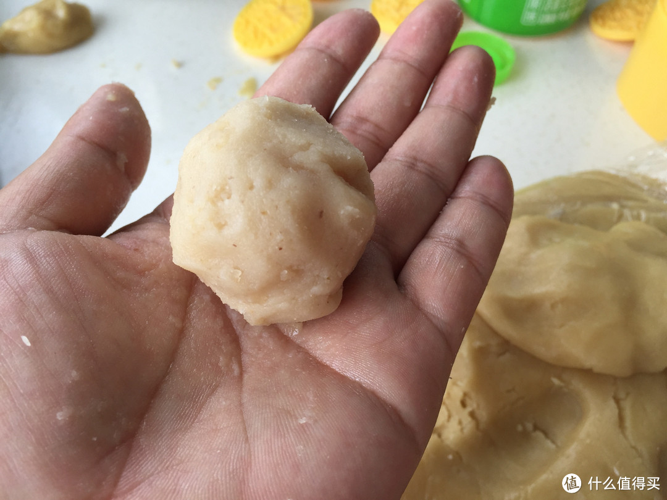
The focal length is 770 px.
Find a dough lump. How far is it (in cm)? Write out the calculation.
Pixel: (272, 210)
Edges: (260, 99), (284, 321)
Size in the image = √((284 − 260)² + (321 − 99)²) = 223 px
Actual size ≈ 4.9 cm
Distance from the camera = focal length × actual size ÷ size in the image = 770 × 4.9 ÷ 223 = 16.9 cm
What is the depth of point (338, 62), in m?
0.234
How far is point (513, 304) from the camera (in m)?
0.219
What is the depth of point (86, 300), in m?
0.168
